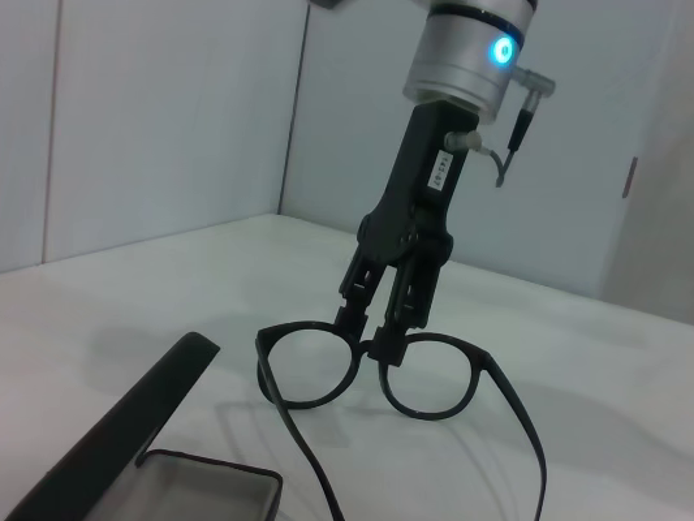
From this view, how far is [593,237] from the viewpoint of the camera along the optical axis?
87.3 cm

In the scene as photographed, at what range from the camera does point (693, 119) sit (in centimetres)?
84.1

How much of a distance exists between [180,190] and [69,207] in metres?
0.157

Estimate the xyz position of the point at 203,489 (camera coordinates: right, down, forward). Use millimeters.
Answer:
(-67, 108, 371)

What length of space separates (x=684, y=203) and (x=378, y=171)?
0.340m

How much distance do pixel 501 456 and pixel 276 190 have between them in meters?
0.594

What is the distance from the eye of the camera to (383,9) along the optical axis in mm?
905

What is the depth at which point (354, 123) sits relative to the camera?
950 mm

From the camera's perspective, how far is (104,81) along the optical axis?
0.652 meters

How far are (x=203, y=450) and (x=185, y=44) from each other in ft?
1.468

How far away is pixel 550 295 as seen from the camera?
85.7cm

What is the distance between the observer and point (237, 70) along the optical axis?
2.734ft

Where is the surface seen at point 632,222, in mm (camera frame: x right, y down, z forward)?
(311, -42, 873)

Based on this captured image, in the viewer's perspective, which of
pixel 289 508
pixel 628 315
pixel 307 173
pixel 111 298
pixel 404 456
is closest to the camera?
pixel 289 508

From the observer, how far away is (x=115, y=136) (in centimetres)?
68.1

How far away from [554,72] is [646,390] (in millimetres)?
378

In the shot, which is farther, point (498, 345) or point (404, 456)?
point (498, 345)

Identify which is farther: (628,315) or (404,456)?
(628,315)

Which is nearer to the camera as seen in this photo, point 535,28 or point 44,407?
point 44,407

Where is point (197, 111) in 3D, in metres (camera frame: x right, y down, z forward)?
(-0.147, -0.146, 0.785)

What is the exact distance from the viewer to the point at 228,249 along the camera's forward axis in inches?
31.61

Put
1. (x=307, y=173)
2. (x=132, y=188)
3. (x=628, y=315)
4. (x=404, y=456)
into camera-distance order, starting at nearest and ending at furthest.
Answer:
(x=404, y=456) → (x=132, y=188) → (x=628, y=315) → (x=307, y=173)

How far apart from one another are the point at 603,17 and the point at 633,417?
444mm
